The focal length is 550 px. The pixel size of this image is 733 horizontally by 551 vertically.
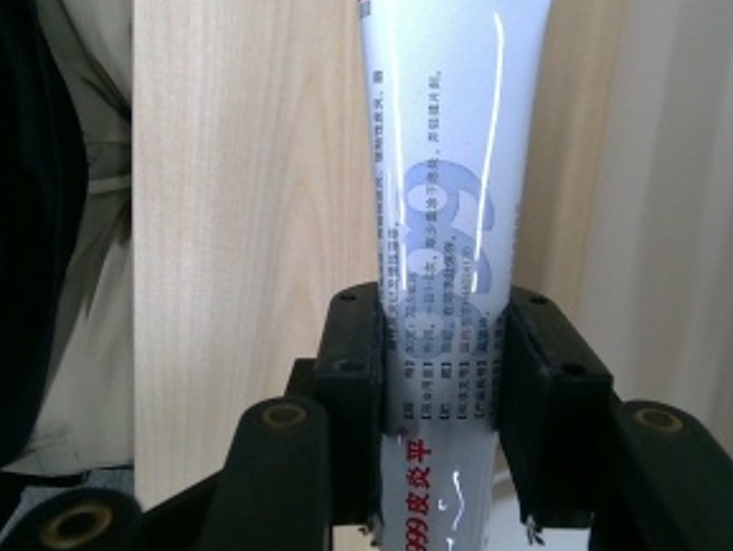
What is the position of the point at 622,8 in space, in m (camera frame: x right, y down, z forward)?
(0.101, -0.105, 0.215)

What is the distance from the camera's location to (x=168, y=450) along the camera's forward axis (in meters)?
0.247

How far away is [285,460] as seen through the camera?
62 mm

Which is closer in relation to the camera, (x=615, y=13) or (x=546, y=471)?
(x=546, y=471)

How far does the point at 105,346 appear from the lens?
31.7 centimetres

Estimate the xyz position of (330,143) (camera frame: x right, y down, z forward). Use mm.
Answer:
(-14, -53, 222)

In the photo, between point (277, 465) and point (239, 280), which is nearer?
point (277, 465)

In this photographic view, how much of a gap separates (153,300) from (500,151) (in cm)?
19.0

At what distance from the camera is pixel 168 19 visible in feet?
0.700

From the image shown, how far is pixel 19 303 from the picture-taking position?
0.956 ft

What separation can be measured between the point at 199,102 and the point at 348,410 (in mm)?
179

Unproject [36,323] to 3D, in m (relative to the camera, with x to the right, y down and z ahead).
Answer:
(-0.178, 0.026, 0.301)

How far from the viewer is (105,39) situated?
0.292m

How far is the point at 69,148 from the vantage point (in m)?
0.292

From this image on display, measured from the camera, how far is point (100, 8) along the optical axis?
285 mm

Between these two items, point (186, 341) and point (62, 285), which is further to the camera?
point (62, 285)

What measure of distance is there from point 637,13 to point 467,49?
0.179 metres

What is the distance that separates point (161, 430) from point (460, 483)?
7.35 inches

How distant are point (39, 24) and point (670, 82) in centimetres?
29.5

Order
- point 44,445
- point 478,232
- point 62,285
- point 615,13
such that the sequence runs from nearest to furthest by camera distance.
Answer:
point 478,232, point 615,13, point 62,285, point 44,445

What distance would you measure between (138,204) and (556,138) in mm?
172

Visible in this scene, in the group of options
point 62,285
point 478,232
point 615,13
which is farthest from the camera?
point 62,285

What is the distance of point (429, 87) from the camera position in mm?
79
